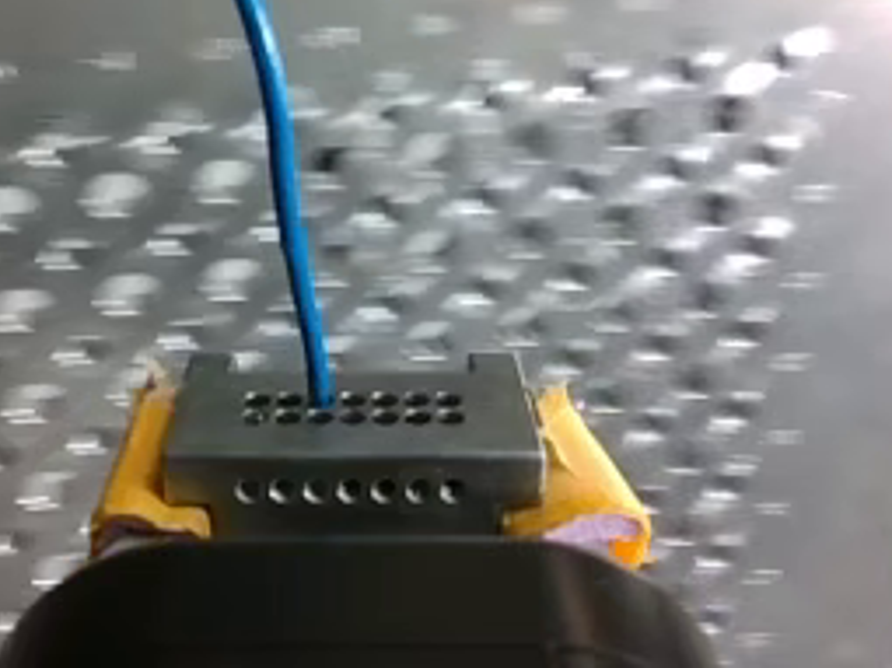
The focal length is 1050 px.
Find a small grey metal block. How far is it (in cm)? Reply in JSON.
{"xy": [418, 459], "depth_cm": 11.1}
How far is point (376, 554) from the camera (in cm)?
7.9
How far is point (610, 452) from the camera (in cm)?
23.7
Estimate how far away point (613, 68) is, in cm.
20.2
